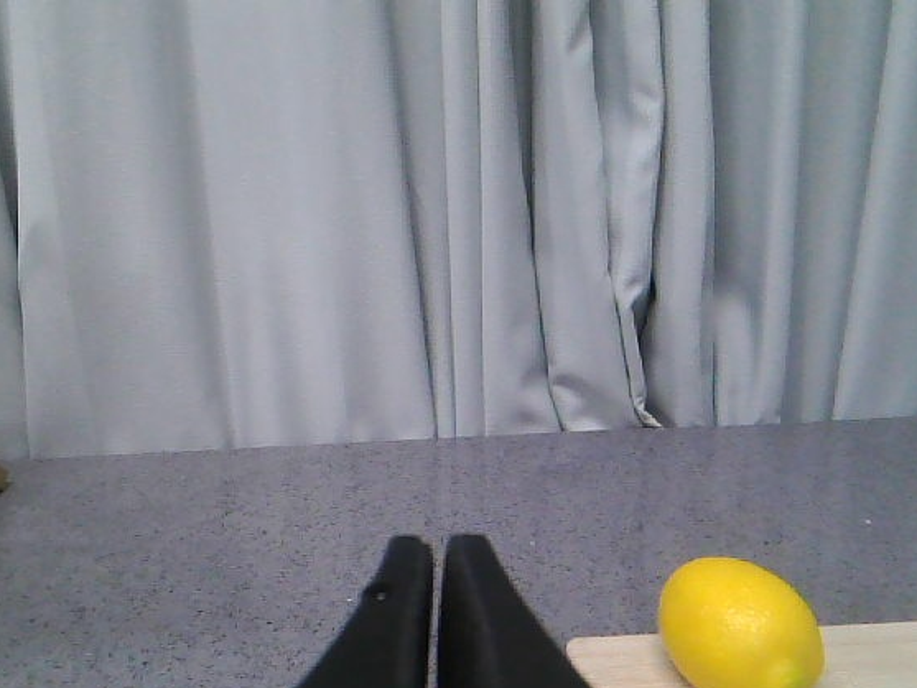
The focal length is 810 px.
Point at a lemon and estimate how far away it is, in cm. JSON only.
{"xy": [740, 632], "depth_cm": 37.1}
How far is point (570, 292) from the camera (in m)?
0.716
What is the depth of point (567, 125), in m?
0.660
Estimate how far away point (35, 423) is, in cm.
73.3
